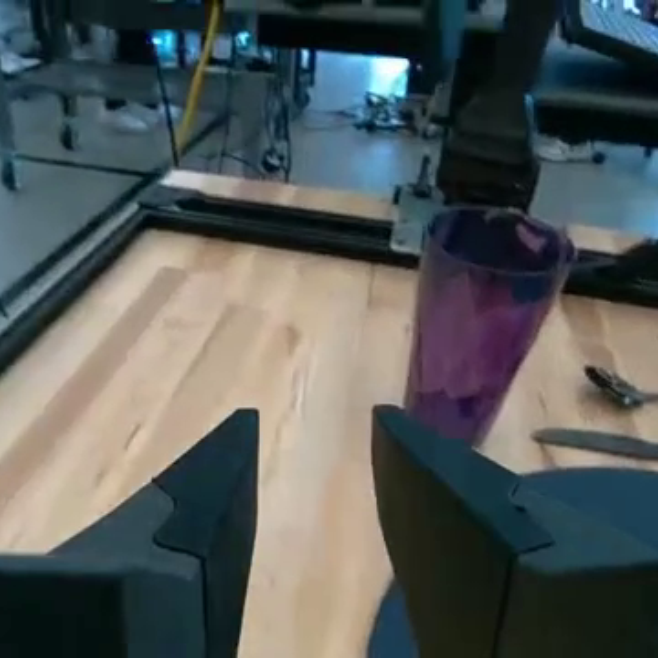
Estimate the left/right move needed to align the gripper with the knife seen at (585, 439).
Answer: Close to 23.1 centimetres to the right.
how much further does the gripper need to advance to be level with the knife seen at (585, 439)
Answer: It's 29.4 centimetres.
